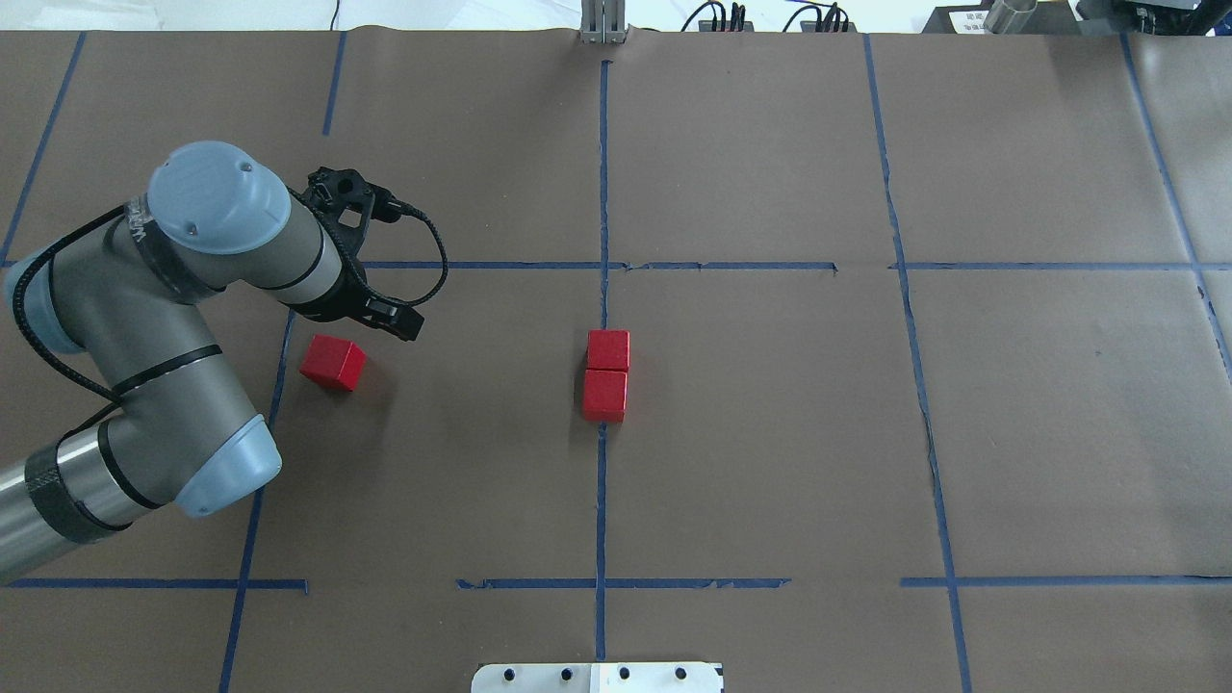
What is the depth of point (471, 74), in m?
1.01
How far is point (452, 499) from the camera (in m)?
0.79
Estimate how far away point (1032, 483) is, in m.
0.80
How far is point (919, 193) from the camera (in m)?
0.94
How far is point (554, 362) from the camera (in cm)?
85.0
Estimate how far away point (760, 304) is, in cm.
88.4
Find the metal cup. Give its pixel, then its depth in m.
(1005, 16), 1.077 m
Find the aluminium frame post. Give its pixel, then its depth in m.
(602, 21), 0.992 m
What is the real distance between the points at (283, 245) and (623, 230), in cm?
50.0
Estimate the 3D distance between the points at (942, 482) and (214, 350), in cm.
76.1
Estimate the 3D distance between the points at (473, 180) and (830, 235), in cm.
50.0
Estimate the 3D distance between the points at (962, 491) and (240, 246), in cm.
78.1
